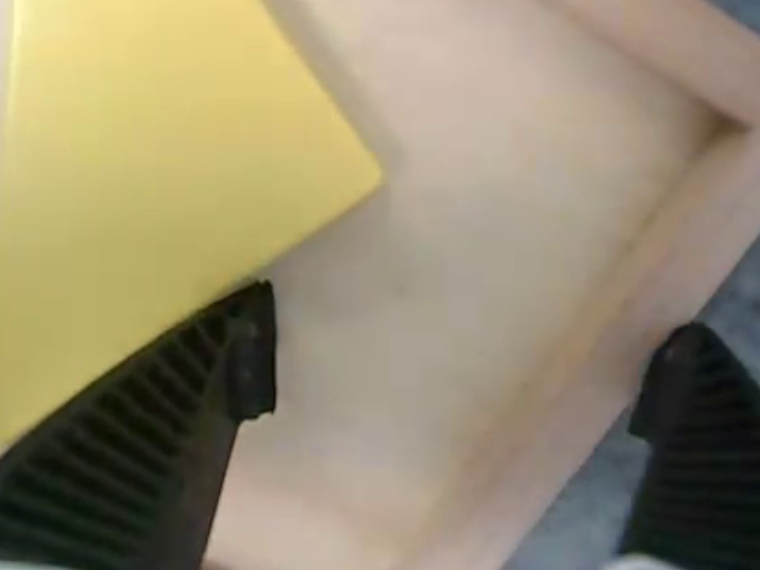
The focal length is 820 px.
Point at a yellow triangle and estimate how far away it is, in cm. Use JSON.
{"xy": [179, 150], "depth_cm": 10.5}
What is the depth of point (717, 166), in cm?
11.2
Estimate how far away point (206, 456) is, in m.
0.098
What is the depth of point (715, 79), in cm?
10.7
